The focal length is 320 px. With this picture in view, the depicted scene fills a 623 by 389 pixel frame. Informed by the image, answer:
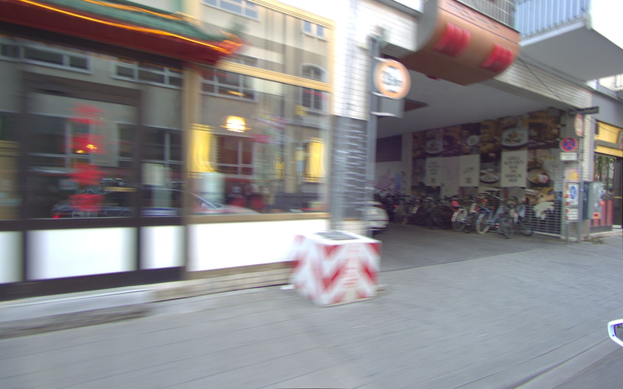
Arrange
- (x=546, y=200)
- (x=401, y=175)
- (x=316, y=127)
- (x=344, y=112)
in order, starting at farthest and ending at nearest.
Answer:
1. (x=401, y=175)
2. (x=546, y=200)
3. (x=316, y=127)
4. (x=344, y=112)

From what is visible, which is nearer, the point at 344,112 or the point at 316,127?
the point at 344,112

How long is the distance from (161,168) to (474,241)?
7621mm

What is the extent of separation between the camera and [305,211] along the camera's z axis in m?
4.81

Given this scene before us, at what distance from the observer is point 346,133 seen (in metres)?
4.90

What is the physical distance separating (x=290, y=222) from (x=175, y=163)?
5.79 feet

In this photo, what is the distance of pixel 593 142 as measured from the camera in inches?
402

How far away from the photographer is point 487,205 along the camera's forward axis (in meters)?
10.4

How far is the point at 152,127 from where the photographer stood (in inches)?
190

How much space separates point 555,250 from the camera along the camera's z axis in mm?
7879

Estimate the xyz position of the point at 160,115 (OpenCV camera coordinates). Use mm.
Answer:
(-2321, -1180, 4826)

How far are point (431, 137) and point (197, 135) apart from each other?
39.4 ft

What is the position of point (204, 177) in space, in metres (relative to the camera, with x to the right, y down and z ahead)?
(-1.37, -0.24, 4.00)

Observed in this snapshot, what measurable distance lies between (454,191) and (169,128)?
38.1ft

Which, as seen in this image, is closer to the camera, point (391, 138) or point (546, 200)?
point (546, 200)

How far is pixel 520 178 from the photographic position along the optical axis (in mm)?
10966

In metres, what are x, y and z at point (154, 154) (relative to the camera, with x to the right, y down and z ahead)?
(-2.39, -0.60, 4.78)

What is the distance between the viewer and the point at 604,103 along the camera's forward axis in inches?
406

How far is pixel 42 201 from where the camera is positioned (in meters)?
3.63

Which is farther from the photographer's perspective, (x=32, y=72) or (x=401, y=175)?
(x=401, y=175)

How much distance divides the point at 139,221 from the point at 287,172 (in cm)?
390

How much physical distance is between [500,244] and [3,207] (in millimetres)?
9371

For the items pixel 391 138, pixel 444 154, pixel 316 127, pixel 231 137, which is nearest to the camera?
pixel 316 127
